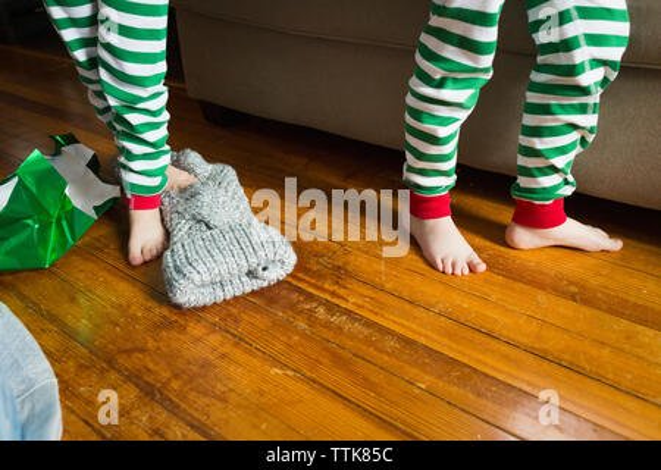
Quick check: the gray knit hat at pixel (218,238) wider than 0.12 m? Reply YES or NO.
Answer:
YES.
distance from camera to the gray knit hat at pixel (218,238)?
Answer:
Approximately 1.029 m.
